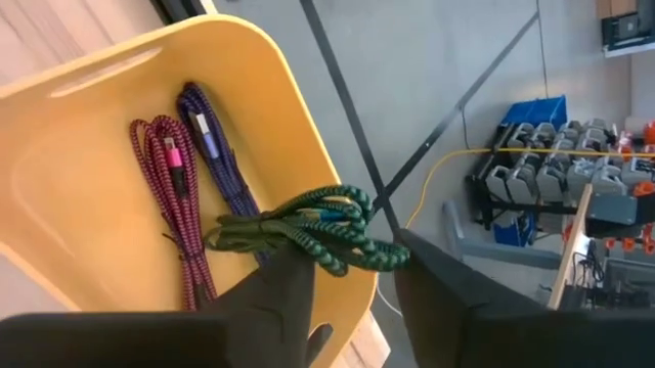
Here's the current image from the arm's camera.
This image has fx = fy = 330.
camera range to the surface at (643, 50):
4.67 metres
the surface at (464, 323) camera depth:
0.06 metres
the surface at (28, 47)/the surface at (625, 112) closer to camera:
the surface at (28, 47)
